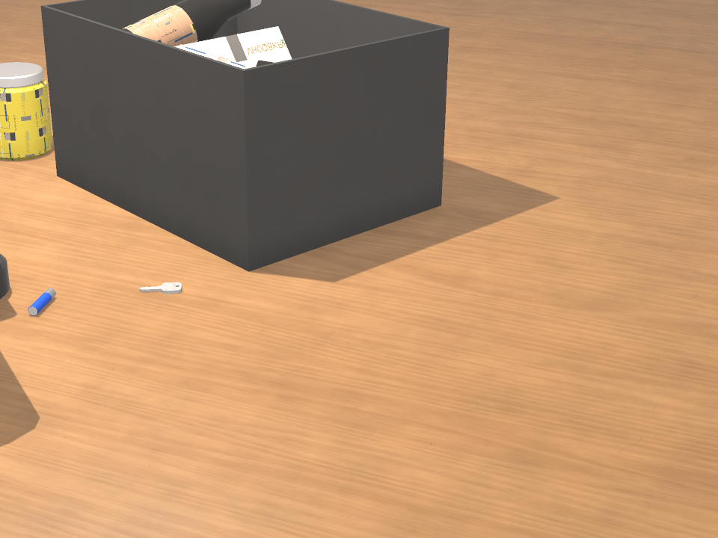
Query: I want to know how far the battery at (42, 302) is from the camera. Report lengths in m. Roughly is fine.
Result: 1.2 m
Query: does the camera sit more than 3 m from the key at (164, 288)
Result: Nope
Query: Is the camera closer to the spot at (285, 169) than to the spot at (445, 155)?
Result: Yep
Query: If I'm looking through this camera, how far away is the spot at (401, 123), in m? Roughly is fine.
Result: 1.4 m
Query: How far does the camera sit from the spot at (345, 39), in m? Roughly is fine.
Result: 1.5 m
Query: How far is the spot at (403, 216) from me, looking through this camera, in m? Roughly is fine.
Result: 1.4 m
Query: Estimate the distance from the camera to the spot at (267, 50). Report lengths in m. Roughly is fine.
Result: 1.5 m
